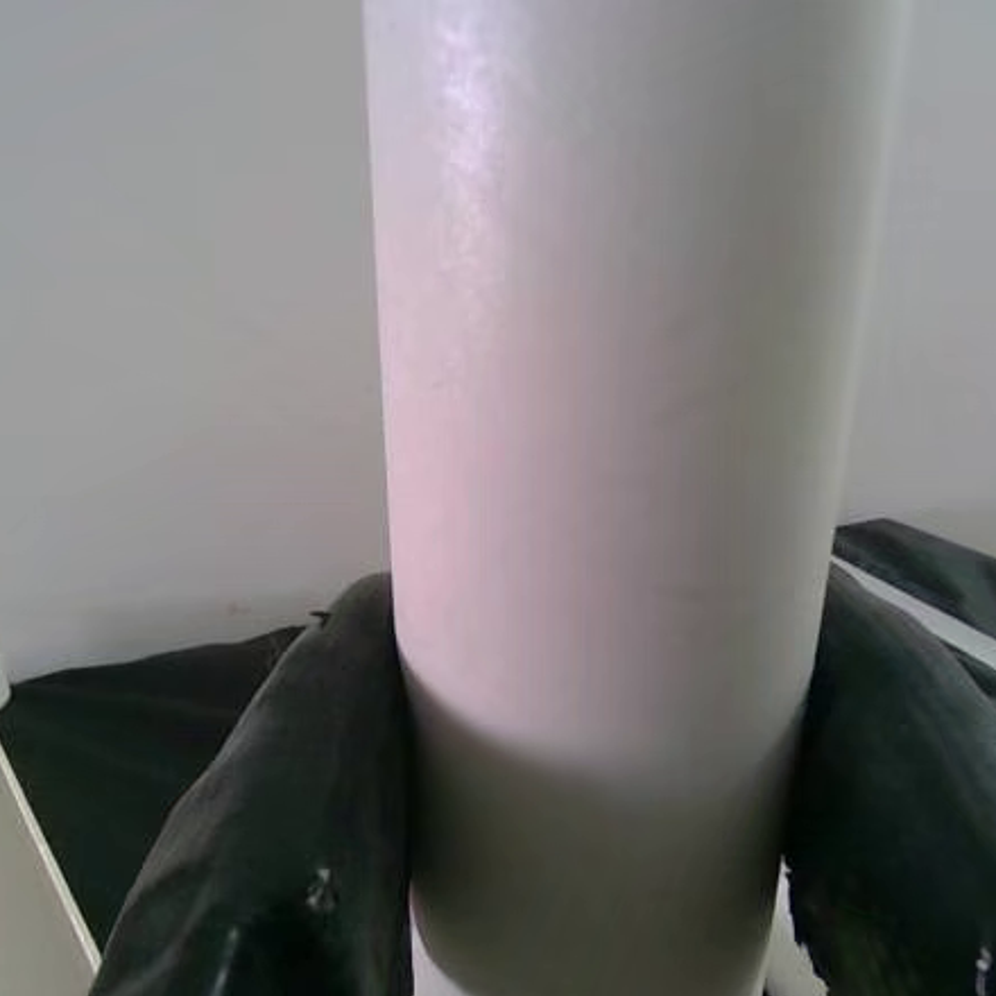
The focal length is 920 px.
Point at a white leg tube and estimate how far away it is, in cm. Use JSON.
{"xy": [628, 186], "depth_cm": 5.7}
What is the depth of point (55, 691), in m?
0.494
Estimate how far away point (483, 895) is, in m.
0.075
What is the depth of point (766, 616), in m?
0.066
